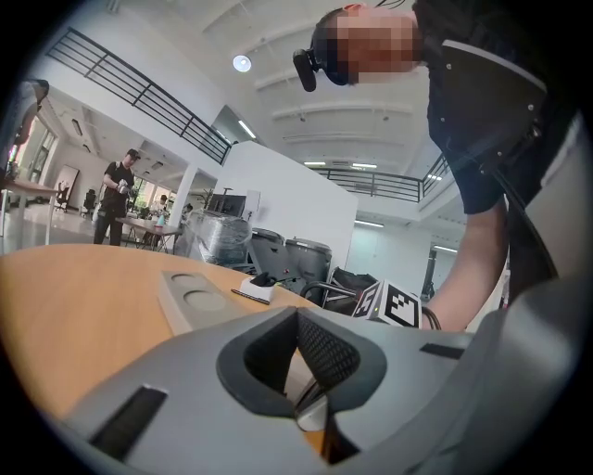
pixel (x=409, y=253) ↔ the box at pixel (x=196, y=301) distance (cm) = 633
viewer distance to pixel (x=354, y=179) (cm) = 461
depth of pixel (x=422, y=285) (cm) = 414
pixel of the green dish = Not in view.
